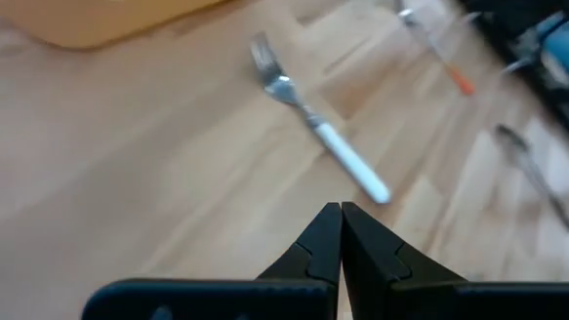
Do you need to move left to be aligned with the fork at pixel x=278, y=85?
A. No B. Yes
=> B.
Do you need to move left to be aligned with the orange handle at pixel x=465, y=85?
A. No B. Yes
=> A.
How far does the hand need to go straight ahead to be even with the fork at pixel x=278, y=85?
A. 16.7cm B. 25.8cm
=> A.
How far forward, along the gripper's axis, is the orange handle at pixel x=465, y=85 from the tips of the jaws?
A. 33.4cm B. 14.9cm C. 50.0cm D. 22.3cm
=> A.
